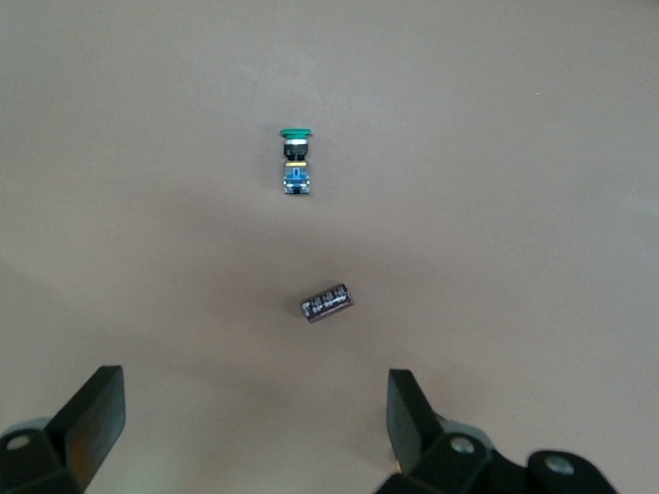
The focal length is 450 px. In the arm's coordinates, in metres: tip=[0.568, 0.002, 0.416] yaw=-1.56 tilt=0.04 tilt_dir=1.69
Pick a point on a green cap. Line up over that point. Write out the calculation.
Green cap: at (291, 133)
Spot straight below the gripper: (291, 224)
Gap right in the picture ~ 0.002 m
Gap up in the picture ~ 0.114 m
Picture right, in the arm's axes = (cos(yaw), sin(yaw)) = (cos(-1.56), sin(-1.56)) = (0.011, -1.000)
Picture up, in the arm's axes = (-sin(yaw), cos(yaw)) = (1.000, 0.011)
Move = gap right * picture right + gap up * picture up = 0.002 * (0.011, -1.000) + 0.114 * (1.000, 0.011) = (0.114, -0.001) m
Target = tip + move = (0.568, 0.002) + (0.114, -0.001) = (0.682, 0.001) m
Length of the move = sqrt(0.114**2 + (-0.001)**2) = 0.114 m
Lined up already (within 0.02 m)? 0.114 >= 0.02, so no
